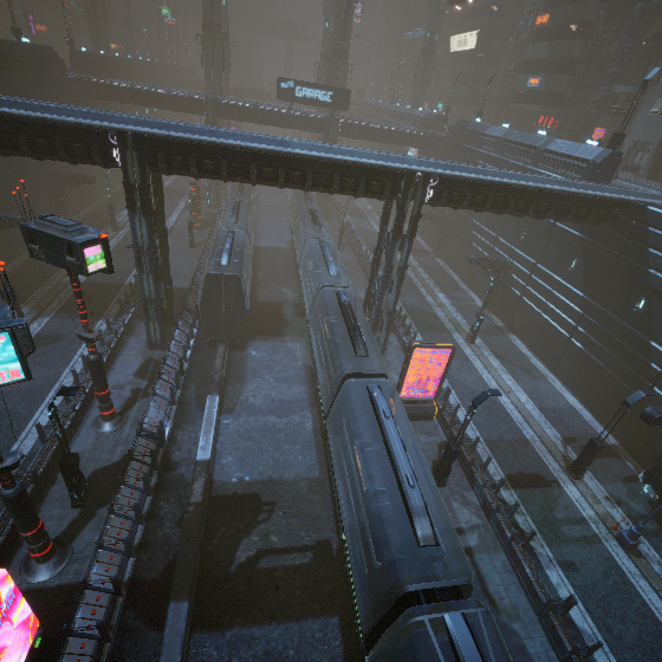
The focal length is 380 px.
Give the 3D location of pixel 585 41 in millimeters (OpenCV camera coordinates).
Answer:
(25814, -29234, 37818)

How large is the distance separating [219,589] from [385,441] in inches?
327

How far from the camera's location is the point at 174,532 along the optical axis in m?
15.2

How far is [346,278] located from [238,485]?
2274 centimetres

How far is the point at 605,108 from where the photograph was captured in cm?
3806

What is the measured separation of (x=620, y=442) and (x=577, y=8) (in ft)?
141

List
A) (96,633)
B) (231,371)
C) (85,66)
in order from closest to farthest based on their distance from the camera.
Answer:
(96,633), (231,371), (85,66)

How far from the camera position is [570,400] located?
24.5 meters

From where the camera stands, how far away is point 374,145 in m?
73.3

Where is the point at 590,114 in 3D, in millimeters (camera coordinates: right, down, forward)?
(25455, -21238, 36555)

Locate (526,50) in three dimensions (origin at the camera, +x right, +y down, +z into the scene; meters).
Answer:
(23.51, -33.66, 45.00)

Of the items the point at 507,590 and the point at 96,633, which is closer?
the point at 96,633

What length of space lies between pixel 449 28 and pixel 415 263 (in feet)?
226

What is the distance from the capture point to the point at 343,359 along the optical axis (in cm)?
1864

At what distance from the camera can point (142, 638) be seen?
12.1m

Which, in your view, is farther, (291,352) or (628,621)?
(291,352)

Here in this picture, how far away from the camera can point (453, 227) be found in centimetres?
4152

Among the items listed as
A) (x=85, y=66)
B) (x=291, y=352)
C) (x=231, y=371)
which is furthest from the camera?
(x=85, y=66)

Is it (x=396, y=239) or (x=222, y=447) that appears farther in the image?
(x=396, y=239)

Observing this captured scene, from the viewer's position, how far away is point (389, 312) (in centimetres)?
2387

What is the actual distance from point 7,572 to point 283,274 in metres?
28.5

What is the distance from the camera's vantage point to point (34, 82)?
31.8 metres

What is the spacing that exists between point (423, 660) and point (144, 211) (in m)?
20.2
